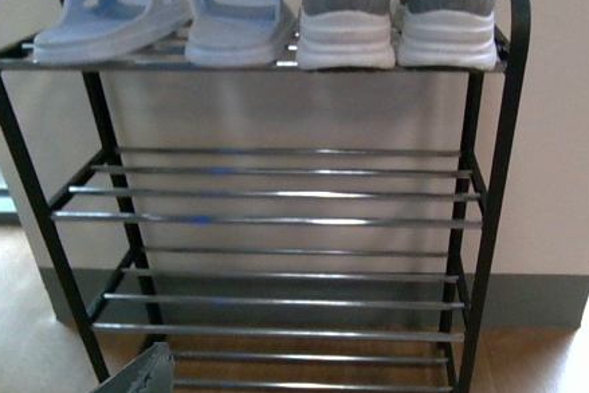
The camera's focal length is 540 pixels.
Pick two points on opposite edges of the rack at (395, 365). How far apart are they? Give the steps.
Real size ~ 51.2 cm
Opposite edges: (29, 201), (502, 200)
Size in pixels = sqrt((502 - 29)**2 + (201 - 200)**2) = 473 px
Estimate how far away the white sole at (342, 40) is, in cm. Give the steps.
Real size ~ 7.9 cm
Opposite edges: (299, 40), (389, 40)
Size in pixels = 389 - 299 = 90 px
Depth = focal length * real size / size in pixels = 540 * 7.9 / 90 = 47.4 cm
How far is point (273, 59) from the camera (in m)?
0.483
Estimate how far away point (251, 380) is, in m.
0.879
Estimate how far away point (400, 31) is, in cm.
49.7
